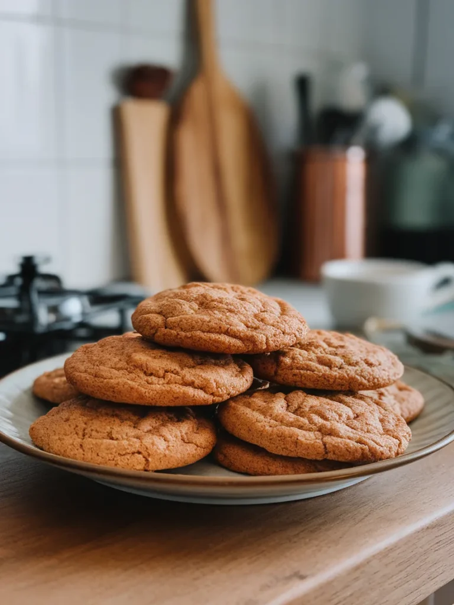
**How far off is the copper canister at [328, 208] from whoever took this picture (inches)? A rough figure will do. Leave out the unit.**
41

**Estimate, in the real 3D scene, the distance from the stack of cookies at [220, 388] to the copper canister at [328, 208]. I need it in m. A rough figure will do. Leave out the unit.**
0.55

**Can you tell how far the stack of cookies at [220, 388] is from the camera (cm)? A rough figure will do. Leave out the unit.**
53

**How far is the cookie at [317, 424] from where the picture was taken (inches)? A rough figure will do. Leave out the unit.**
21

